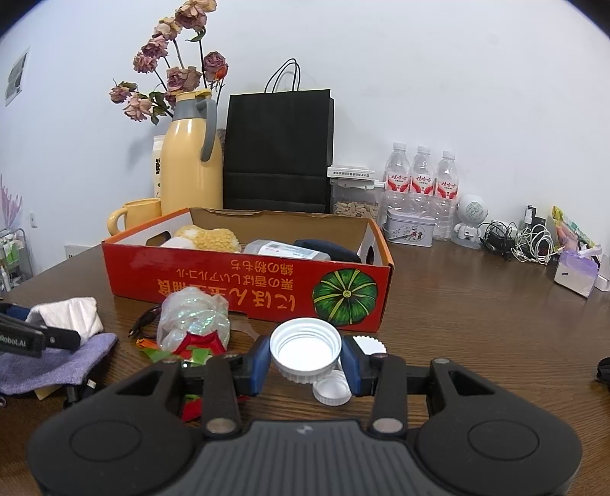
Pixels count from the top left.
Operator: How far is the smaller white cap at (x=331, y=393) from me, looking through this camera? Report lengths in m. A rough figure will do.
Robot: 0.18 m.
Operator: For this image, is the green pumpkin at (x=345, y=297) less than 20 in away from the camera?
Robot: Yes.
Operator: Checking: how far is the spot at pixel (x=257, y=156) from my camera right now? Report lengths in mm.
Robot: 608 mm.
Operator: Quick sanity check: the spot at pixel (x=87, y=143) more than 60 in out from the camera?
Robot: No.
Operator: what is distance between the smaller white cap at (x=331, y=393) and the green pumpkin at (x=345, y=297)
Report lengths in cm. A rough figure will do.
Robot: 10 cm.
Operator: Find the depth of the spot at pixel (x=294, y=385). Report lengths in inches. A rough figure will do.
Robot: 8 in.
